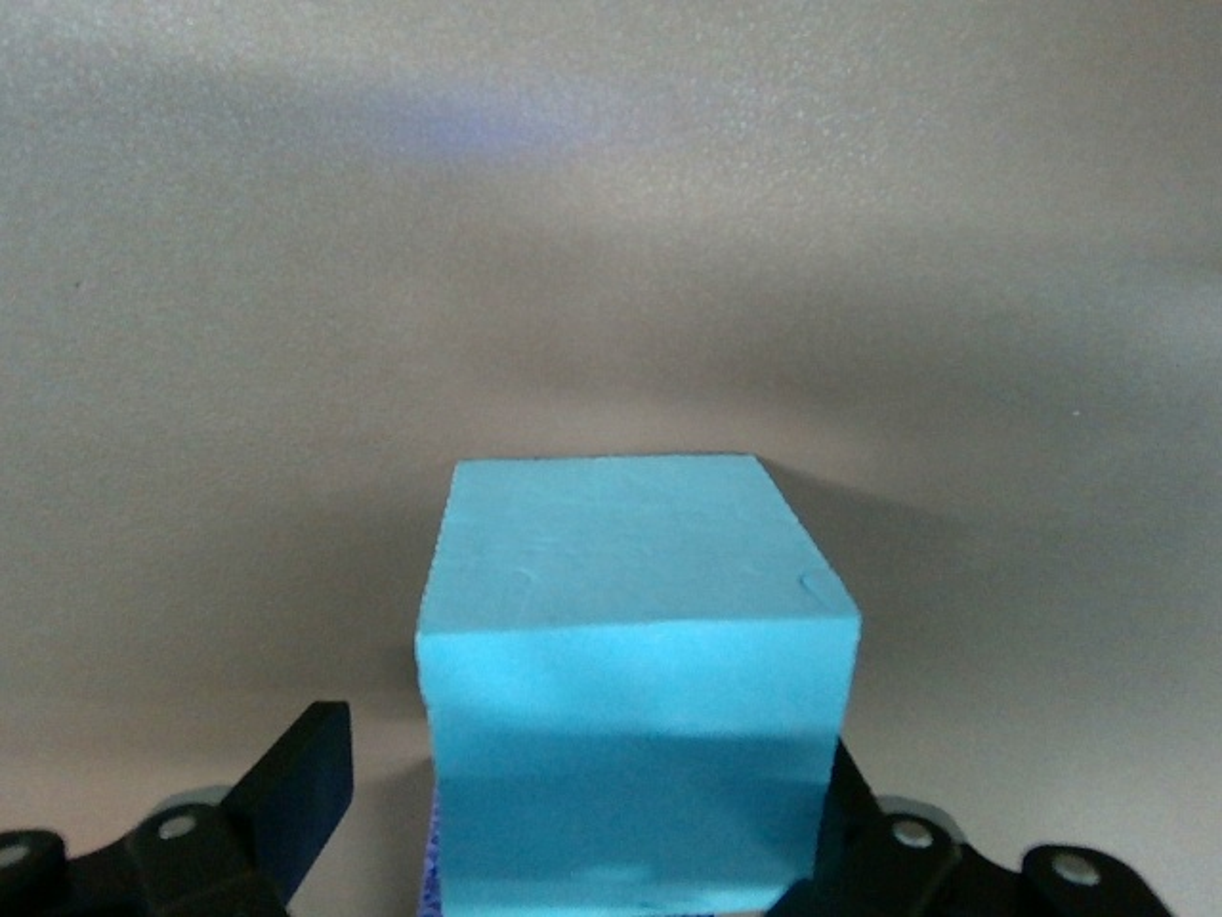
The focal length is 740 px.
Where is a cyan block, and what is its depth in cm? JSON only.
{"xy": [631, 671], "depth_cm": 10.4}
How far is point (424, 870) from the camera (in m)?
0.182
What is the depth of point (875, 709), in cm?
18.2
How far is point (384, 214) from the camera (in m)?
0.128
